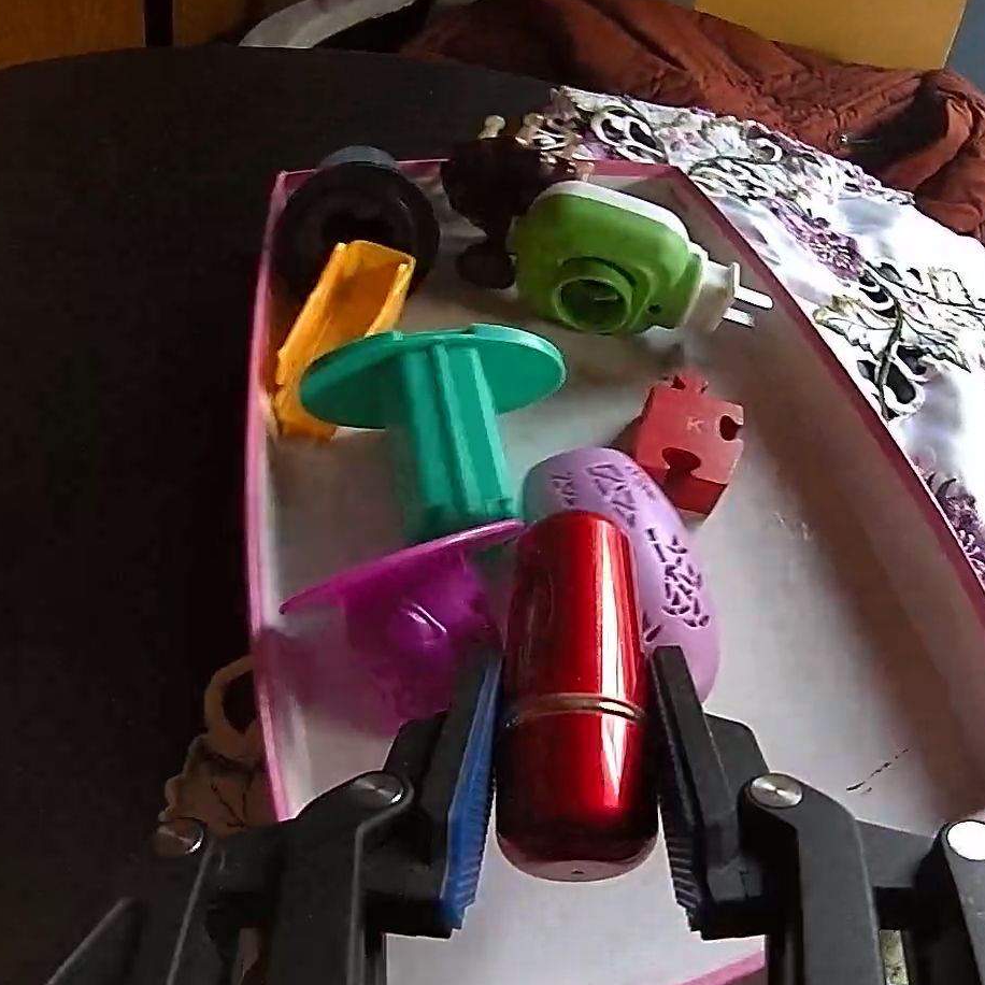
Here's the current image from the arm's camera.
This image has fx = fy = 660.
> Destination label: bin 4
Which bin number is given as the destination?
The destination is bin 4.
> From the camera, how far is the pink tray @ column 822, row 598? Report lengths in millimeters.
192
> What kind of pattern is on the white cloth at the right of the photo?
Floral and leafy pattern
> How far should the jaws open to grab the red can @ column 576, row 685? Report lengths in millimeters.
24
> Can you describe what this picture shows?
A black gripper holds a shiny red cylinder over a pink-edged white box containing colourful plastic items, on a dark table beside a patterned cloth.
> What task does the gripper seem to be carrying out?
It seems to be picking up or placing a shiny red cylindrical object in a box of assorted items.
